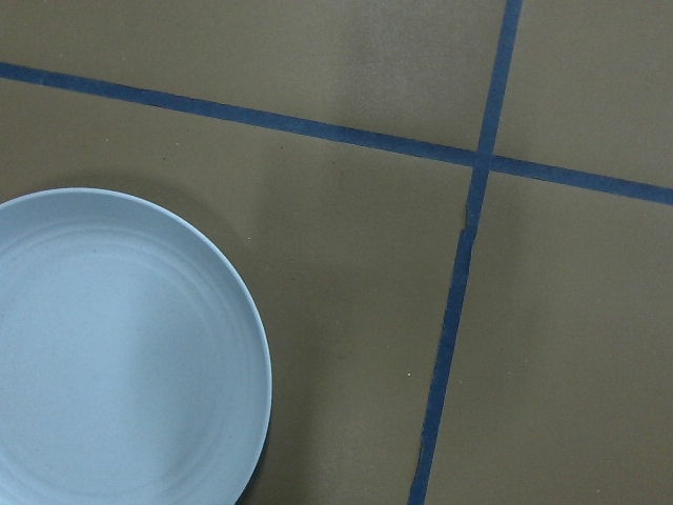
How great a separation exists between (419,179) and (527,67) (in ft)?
0.33

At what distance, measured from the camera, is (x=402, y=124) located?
12.23 inches

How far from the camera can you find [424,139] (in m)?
0.31

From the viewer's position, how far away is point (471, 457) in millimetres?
306

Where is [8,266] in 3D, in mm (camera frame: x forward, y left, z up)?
(297, 202, -10)

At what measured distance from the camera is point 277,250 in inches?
12.22

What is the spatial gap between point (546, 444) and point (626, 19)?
276 mm

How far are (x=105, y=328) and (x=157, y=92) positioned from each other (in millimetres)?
154

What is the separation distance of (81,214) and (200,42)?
0.432ft

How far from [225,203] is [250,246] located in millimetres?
32

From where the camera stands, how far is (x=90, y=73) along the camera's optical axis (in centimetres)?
31.4

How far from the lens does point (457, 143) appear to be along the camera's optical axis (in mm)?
310

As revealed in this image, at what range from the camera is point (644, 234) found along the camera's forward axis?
30.8 centimetres

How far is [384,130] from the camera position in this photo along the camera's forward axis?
311 mm

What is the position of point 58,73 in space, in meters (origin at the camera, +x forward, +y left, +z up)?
(0.314, 0.181, 0.115)

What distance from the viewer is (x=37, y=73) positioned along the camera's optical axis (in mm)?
314

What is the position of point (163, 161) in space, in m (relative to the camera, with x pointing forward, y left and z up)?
(0.312, 0.112, 0.057)

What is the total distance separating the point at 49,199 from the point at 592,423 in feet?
1.18
